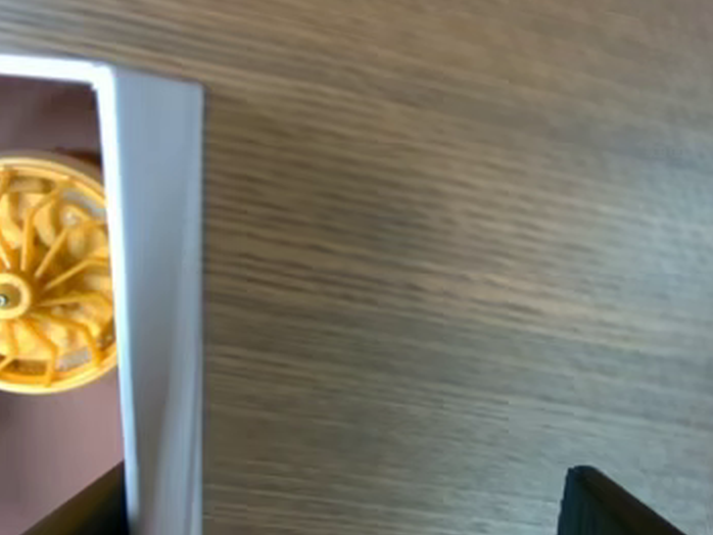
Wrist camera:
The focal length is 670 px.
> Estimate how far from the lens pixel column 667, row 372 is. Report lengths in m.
roughly 0.190 metres
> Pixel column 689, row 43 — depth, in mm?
roughly 167 millimetres
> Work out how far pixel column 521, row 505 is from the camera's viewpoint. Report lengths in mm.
roughly 194 millimetres
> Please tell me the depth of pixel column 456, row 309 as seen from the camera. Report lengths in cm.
roughly 17.6 centimetres
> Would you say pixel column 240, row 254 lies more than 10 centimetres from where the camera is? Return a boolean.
true
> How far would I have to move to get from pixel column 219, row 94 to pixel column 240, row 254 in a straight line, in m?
roughly 0.039 metres
